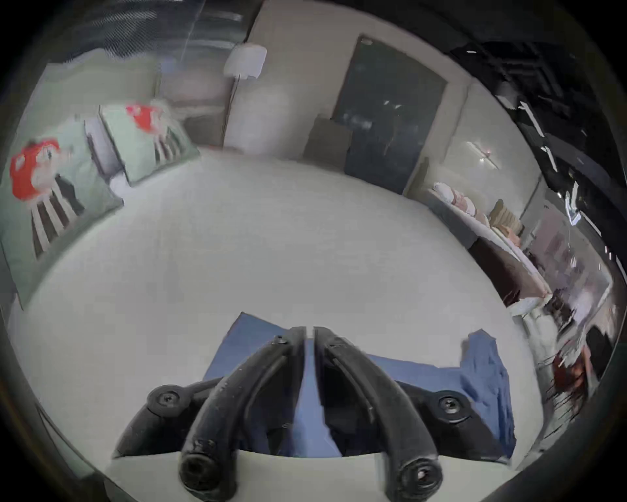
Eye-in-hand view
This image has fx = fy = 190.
Find the depth of point (207, 331).
A: 19 centimetres
B: 31 centimetres
A: 19 centimetres

Camera-wise, point (201, 176) or point (337, 102), which is closer?
A: point (201, 176)
B: point (337, 102)
A: point (201, 176)

Tell me the distance from the viewpoint to point (427, 314).
A: 32 centimetres
B: 8 centimetres
C: 4 centimetres
D: 16 centimetres
A: 32 centimetres

Guess how far point (401, 234) is from the lens.
A: 33 centimetres
B: 94 centimetres
C: 55 centimetres
D: 159 centimetres
C: 55 centimetres

What's the camera's distance to point (394, 120)?
A: 200 centimetres
B: 315 centimetres
A: 200 centimetres

